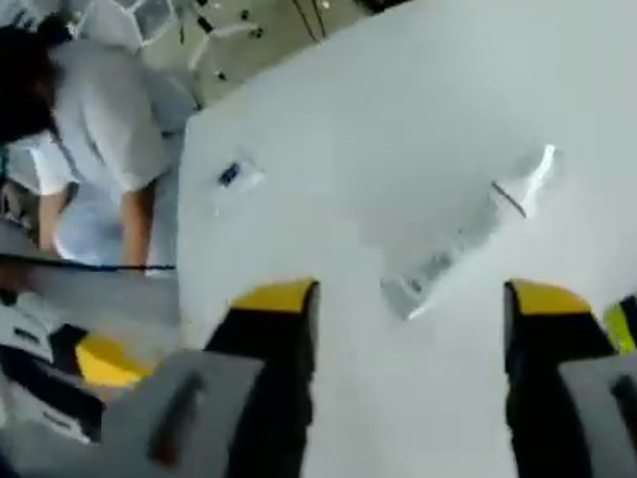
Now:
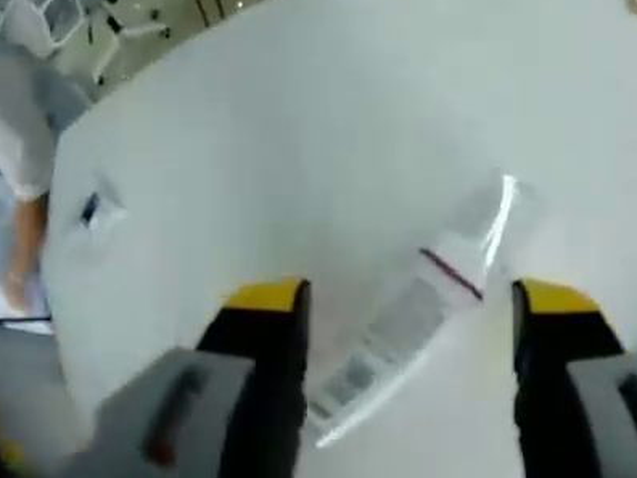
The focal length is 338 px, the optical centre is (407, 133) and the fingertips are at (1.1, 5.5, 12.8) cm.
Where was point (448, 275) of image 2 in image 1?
[507, 199]
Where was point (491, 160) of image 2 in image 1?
[534, 135]
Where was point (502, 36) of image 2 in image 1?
[553, 51]
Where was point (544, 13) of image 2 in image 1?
[588, 32]
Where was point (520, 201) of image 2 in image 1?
[555, 164]
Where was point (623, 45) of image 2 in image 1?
out of view
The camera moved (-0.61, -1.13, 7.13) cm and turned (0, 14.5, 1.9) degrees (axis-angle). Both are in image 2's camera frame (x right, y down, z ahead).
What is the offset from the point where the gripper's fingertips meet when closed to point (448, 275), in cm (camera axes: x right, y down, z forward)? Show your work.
Same point in image 1: (507, 199)
Lens distortion: small
With the camera's turn undone = (507, 199) rotated by (0, -14.5, -1.9) degrees = (421, 194)
Shift in y = 194 - 275 = -81 px
Pixels from centre = 194 - 133 = 61 px
Depth = (focal length × move down - pixels from centre × move ahead) / shift = (338 × (-1.13) - 61 × 7.13) / (-81) = (-381.94 - 434.93) / (-81) = -816.87 / (-81) = 10.1 cm
Right of the camera ≈ 1.3 cm
Down from the camera ≈ 4.6 cm
Offset = (right, down, depth) - fingertips = (1.3, 4.6, 10.1) - (1.1, 5.5, 12.8) = (0.2, -0.9, -2.7) cm
If I closed now, would that point be between the fingertips? maybe
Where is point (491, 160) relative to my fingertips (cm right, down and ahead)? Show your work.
Same point in image 1: (534, 135)
Lens distortion: too large to triangulate
Estimated depth ≈ 14.8 cm
Right of the camera = (x - centre x) × depth / focal length = (491 - 407) × 14.8 / 338 = 3.7 cm
Down from the camera = (y - centre y) × depth / focal length = (160 - 133) × 14.8 / 338 = 1.2 cm
Offset = (right, down, depth) - fingertips = (3.7, 1.2, 14.8) - (1.1, 5.5, 12.8) = (2.6, -4.3, 2.0) cm
If I closed now, would that point be between the fingertips? no
